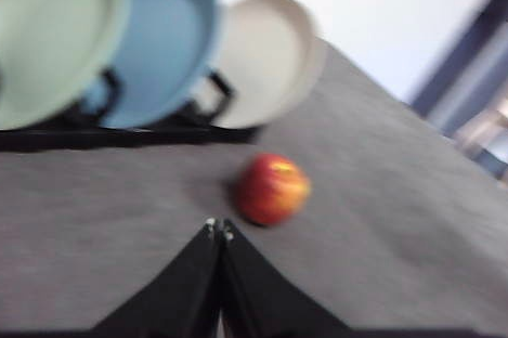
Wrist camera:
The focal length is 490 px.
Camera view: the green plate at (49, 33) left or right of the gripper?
Left.
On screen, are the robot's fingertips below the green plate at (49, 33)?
Yes.
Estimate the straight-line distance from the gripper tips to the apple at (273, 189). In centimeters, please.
38.1 cm.
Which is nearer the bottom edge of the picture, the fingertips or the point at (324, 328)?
The point at (324, 328).
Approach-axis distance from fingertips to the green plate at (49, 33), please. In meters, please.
0.390 m.
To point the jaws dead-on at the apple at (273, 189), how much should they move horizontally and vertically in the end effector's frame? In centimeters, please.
Right by 5.6 cm, then down by 15.7 cm.
